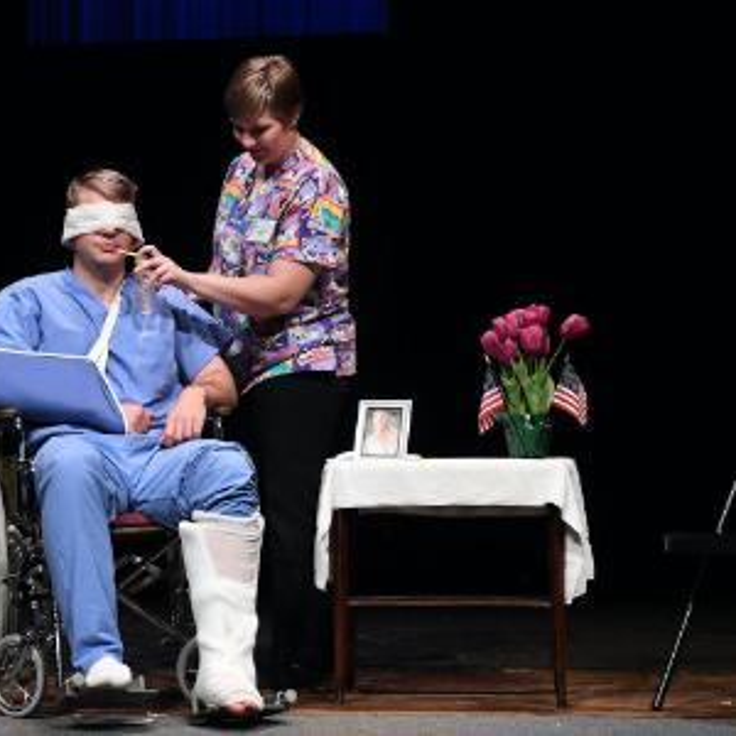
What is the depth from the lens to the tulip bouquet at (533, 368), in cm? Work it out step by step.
Edges: (533, 303), (533, 417)
True size parallel to the image plane ~ 23.1 cm
Size in the image = 417 - 303 = 114 px
Focal length ~ 3390 px
Distance = focal length * true size / size in the image = 3390 * 23.1 / 114 = 686.9 cm
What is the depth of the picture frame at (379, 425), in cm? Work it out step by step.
Edges: (355, 429), (410, 429)
True size parallel to the image plane ~ 11.2 cm
Size in the image = 410 - 355 = 55 px
Distance = focal length * true size / size in the image = 3390 * 11.2 / 55 = 690.3 cm
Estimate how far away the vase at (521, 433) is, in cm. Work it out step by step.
Edges: (500, 426), (551, 426)
True size parallel to the image plane ~ 9.9 cm
Size in the image = 551 - 500 = 51 px
Distance = focal length * true size / size in the image = 3390 * 9.9 / 51 = 658.1 cm
